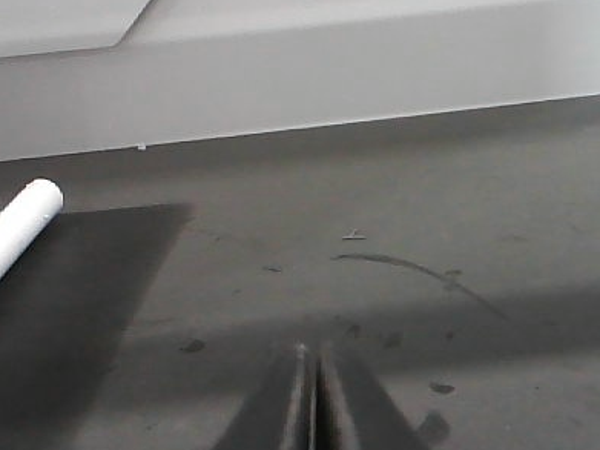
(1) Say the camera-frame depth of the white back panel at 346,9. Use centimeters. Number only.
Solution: 92.8
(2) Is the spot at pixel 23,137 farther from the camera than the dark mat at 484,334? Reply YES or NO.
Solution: YES.
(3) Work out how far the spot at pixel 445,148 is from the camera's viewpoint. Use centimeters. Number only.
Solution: 84.1
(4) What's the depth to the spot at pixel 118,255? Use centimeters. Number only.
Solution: 64.6
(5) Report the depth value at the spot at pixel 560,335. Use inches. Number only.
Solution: 18.1
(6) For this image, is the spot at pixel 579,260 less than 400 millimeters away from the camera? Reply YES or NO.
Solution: NO.
